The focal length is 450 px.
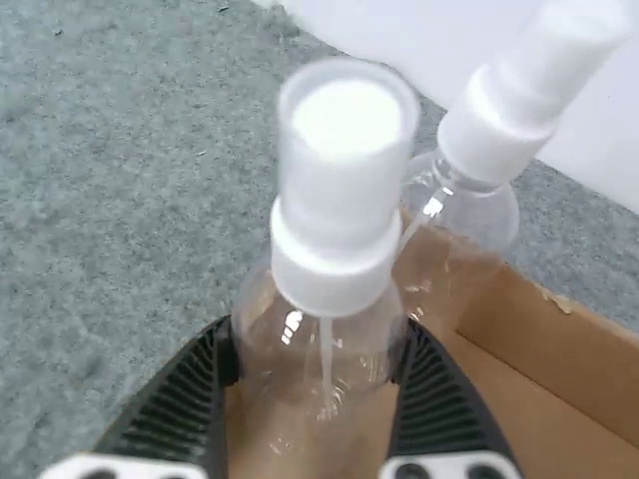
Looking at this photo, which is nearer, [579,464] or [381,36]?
[579,464]

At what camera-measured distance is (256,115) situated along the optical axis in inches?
11.04

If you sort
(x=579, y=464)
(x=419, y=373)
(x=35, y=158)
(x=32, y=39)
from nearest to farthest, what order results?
1. (x=419, y=373)
2. (x=579, y=464)
3. (x=35, y=158)
4. (x=32, y=39)

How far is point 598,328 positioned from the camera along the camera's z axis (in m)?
0.169

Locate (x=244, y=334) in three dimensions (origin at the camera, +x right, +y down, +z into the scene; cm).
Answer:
(-2.2, 2.4, 11.5)

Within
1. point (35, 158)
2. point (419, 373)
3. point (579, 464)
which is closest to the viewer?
point (419, 373)

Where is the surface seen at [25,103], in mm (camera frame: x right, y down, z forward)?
(-174, -79, 258)

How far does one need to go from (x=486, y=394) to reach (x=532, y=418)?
20 mm

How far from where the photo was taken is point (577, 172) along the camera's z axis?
295 millimetres

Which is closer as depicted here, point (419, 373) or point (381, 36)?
point (419, 373)

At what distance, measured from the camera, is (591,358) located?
0.178 meters

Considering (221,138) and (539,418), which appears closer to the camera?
(539,418)

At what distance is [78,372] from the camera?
0.573 ft

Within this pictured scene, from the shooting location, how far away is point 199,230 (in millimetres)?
222

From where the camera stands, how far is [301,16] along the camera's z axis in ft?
1.175

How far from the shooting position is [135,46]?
30.5 cm

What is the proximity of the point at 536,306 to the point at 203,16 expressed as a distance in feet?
1.011

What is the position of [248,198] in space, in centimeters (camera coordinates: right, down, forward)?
(-4.3, -2.3, 23.9)

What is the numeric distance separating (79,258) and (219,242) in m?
0.061

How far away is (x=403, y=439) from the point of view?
0.089 m

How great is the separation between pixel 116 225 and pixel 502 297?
7.05 inches

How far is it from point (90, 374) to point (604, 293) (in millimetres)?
246

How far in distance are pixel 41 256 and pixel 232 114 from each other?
0.133m
